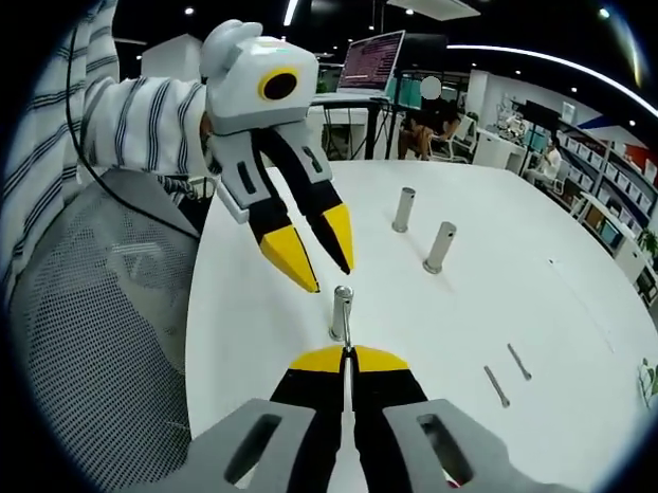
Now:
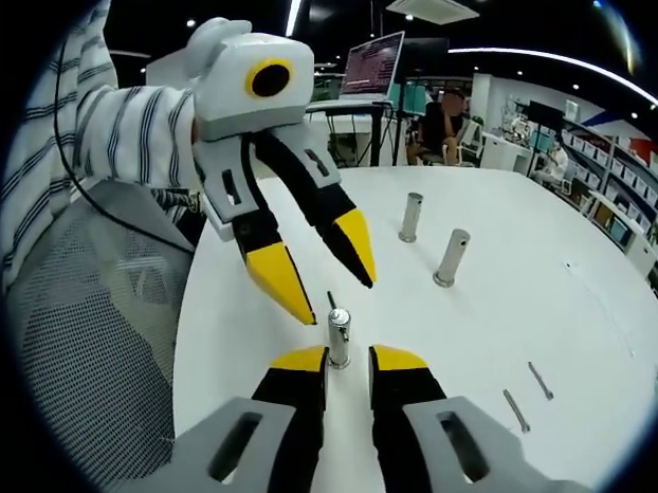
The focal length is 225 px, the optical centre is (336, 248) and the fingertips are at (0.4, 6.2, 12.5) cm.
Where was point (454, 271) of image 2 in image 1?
[441, 259]
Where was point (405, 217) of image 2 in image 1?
[398, 209]
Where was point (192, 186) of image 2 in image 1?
[197, 173]
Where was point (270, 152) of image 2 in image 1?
[273, 148]
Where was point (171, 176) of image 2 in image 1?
[180, 163]
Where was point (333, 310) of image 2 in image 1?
[340, 285]
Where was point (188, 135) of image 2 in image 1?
[197, 126]
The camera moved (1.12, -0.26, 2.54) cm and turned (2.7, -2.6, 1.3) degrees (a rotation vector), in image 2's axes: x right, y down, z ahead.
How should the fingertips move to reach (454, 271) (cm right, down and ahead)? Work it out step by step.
Same point in image 1: (441, 259)
Lens distortion: small
Corrected for the turn = (441, 259) rotated by (-2.7, 2.6, -1.3) degrees = (454, 267)
Shift in y = 267 - 271 = -4 px, too small to triangulate
Depth: about 21.7 cm
Right of the camera: about 12.6 cm
Down from the camera: about 2.4 cm
From the fingertips = (right, down, depth) - fingertips = (12.6, 2.4, 21.7) - (0.4, 6.2, 12.5) = (12.2, -3.8, 9.2) cm
Between the fingers? no
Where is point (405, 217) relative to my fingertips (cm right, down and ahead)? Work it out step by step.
Same point in image 1: (398, 209)
Lens distortion: small
Corrected for the turn = (398, 209) rotated by (-2.7, 2.6, -1.3) degrees = (408, 218)
Shift in x = 408 - 405 = 3 px, too small to triangulate
Depth: about 28.2 cm
Right of the camera: about 9.0 cm
Down from the camera: about -4.1 cm
From the fingertips = (right, down, depth) - fingertips = (9.0, -4.1, 28.2) - (0.4, 6.2, 12.5) = (8.6, -10.3, 15.7) cm
Between the fingers? no
